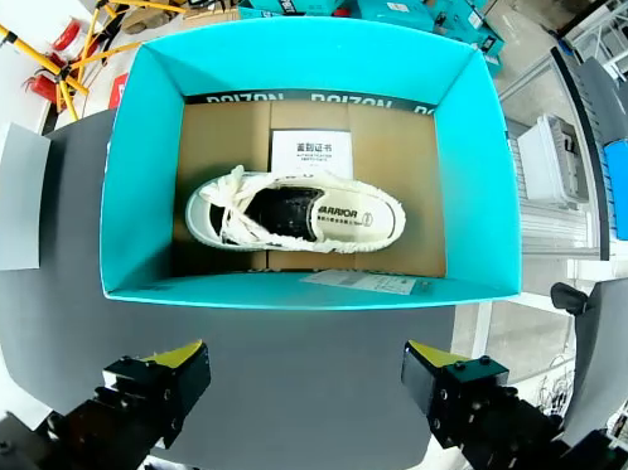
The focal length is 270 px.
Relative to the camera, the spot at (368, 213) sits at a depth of 0.32 m.
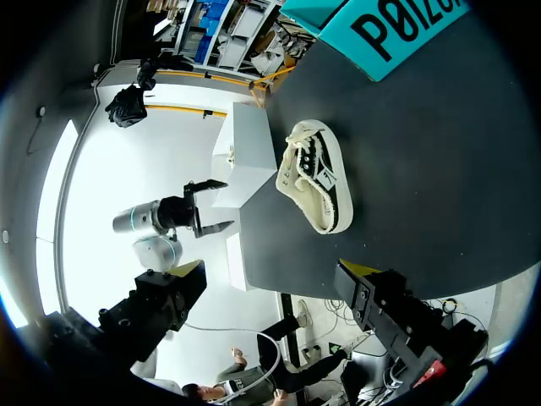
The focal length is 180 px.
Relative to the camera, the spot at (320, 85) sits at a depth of 0.37 m.
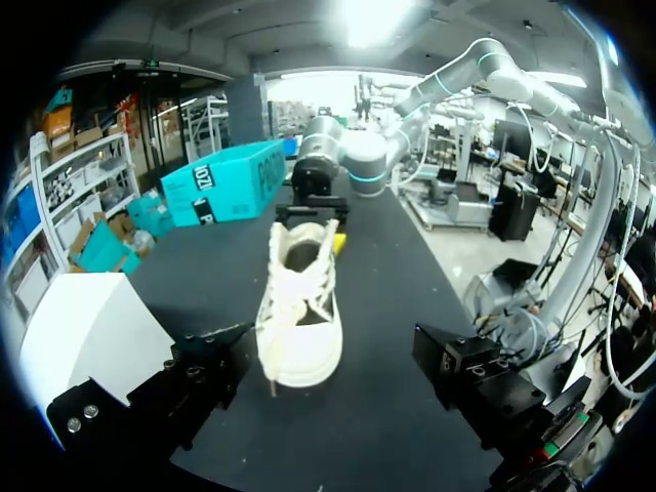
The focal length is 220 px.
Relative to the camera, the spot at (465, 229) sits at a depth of 1.94 m.
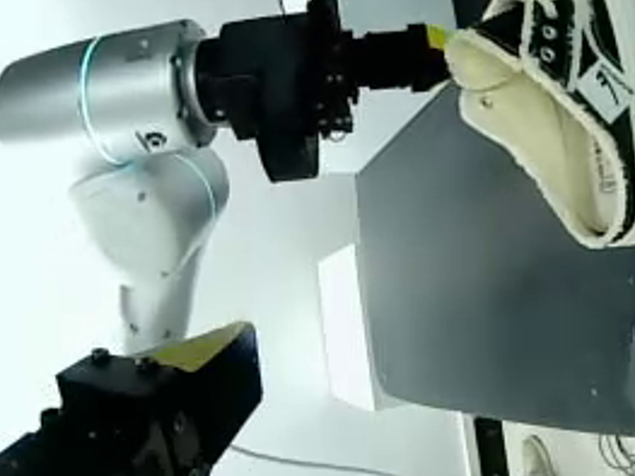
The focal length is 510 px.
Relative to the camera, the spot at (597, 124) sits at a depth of 0.26 m.
